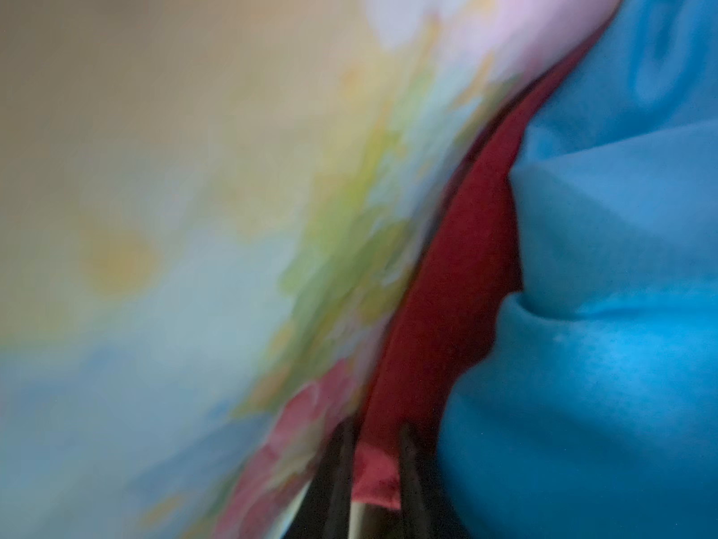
Query: which is nearer, pixel (393, 489) or pixel (604, 196)
Result: Pixel (604, 196)
Query: Where along the depth axis is pixel (484, 187), counting from the camera?
Result: 7.7 centimeters
Query: does pixel (362, 445) exceed 6 centimeters in distance from the camera
Return a boolean.
Result: True
Query: Now find how far pixel (360, 488) is from pixel (362, 445).
Result: 1.2 centimeters
Query: What depth would a depth sensor at the camera report for pixel (492, 180)?
Result: 7.6 centimeters
